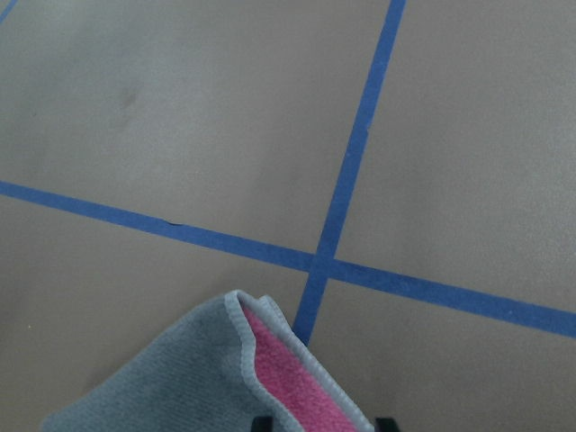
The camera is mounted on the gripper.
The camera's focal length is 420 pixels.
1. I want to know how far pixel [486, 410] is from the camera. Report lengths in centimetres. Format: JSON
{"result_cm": 16.3}
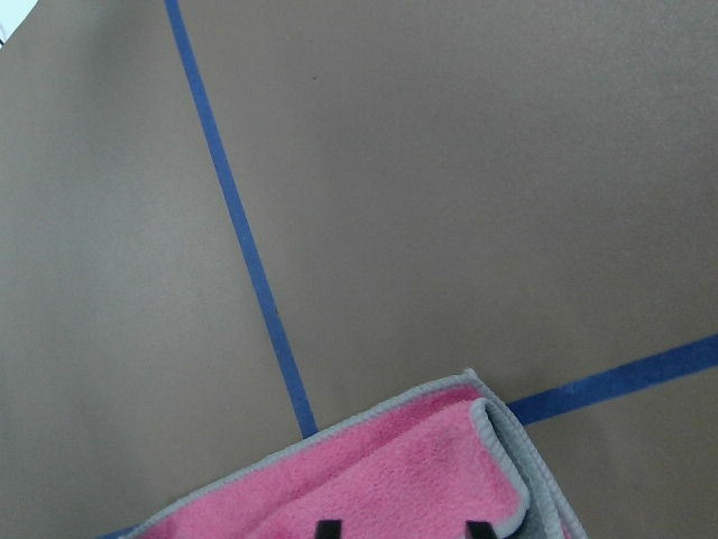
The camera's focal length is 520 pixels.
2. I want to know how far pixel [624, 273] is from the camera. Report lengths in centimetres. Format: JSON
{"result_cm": 19.3}
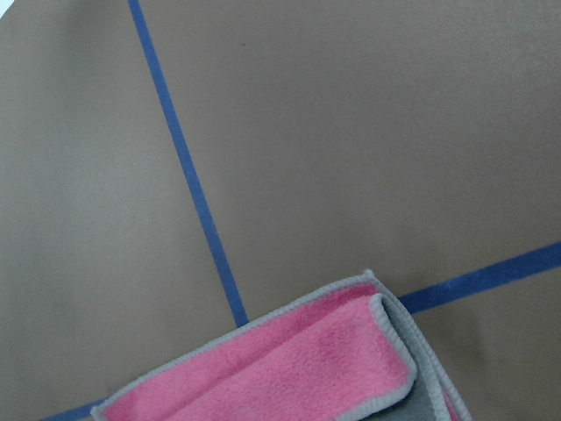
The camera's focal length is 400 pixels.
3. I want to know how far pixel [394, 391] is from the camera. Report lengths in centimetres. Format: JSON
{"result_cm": 19.6}
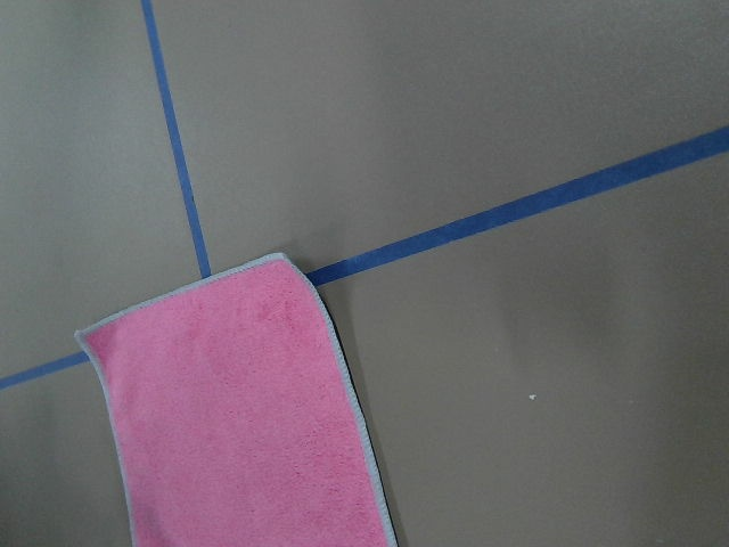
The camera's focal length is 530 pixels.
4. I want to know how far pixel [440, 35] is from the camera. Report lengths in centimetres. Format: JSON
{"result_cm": 28.7}
